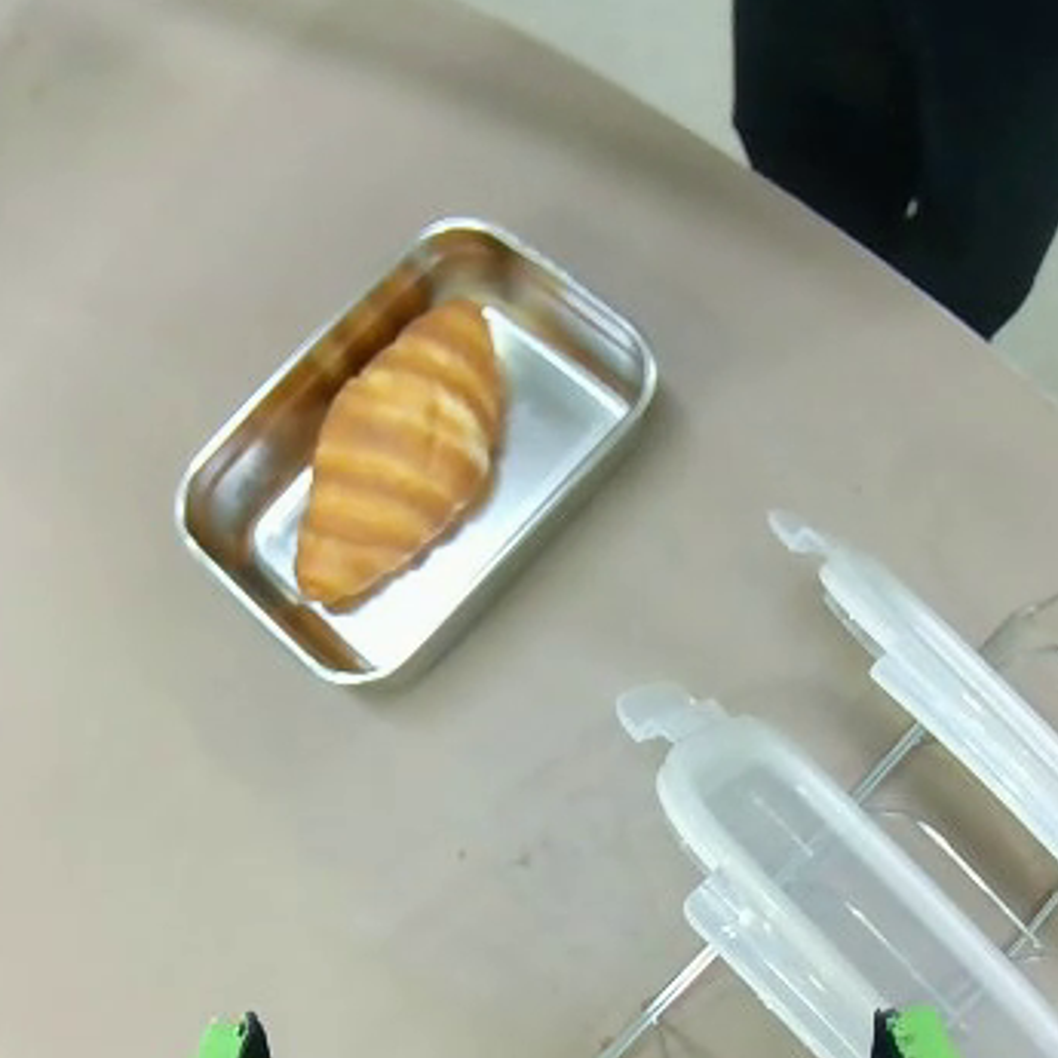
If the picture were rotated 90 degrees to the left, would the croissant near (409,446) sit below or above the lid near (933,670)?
below
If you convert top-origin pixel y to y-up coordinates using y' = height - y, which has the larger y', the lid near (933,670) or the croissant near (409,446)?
the croissant
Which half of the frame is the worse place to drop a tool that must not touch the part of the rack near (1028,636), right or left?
right
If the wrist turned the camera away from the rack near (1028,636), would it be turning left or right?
left
